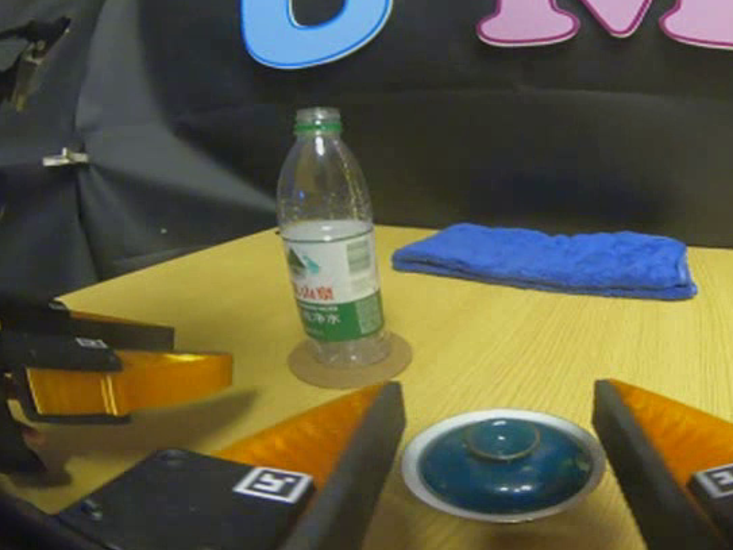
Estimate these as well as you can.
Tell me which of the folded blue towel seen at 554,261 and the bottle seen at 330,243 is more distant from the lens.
the folded blue towel
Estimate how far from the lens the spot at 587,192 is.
455 millimetres
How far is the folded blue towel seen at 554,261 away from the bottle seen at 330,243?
283 millimetres
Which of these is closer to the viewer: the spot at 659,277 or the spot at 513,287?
the spot at 659,277
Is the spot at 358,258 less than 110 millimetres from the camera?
no
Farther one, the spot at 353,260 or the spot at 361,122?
the spot at 361,122
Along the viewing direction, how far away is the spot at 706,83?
288 millimetres
